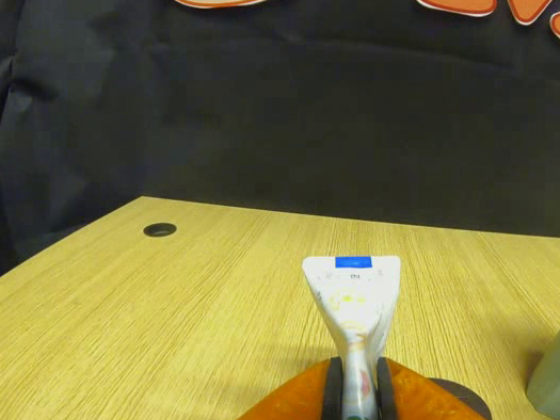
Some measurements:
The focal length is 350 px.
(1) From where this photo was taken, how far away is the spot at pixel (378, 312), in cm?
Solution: 13.8 centimeters
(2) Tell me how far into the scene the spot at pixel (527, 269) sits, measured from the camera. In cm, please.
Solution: 36.1 centimeters
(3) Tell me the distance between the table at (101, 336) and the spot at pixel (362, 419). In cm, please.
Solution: 25.4 centimeters
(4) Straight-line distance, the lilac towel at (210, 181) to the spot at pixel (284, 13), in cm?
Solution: no lilac towel visible
